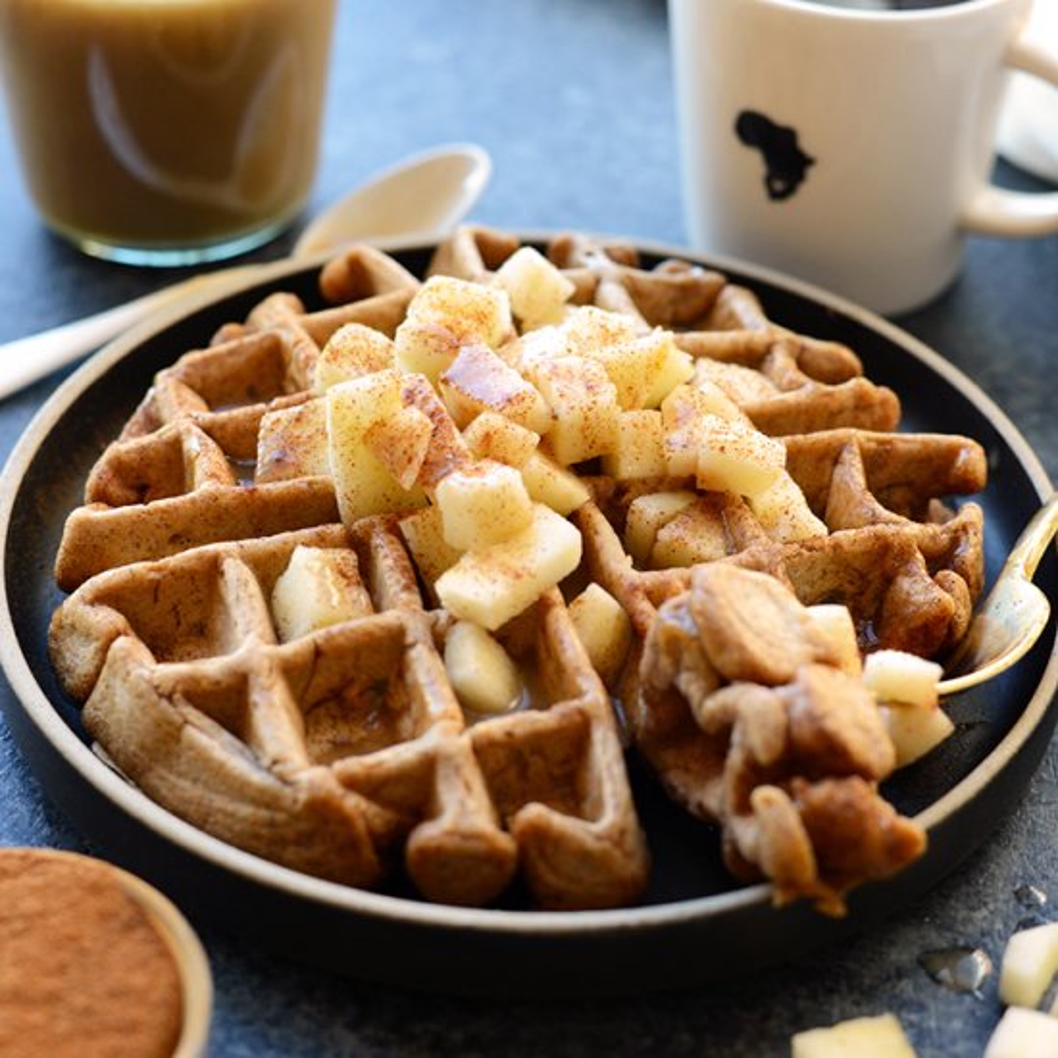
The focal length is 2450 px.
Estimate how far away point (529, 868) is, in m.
0.43
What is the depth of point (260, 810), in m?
0.43
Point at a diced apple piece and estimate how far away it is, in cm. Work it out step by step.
Location: (354, 451)
Edge pixels: (360, 377), (368, 514)
Size in the image = √((368 − 360)² + (514 − 377)²) = 137 px
Physical size ≈ 2.6 cm
Depth = focal length × physical size / size in the image = 2450 × 2.6 / 137 = 46.5 cm
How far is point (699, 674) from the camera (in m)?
0.43
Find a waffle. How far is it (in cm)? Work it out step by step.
Location: (381, 658)
Edge pixels: (58, 581), (974, 597)
Size in the image = √((974 − 58)² + (597 − 581)²) = 916 px
Physical size ≈ 17.4 cm
Depth = focal length × physical size / size in the image = 2450 × 17.4 / 916 = 46.5 cm
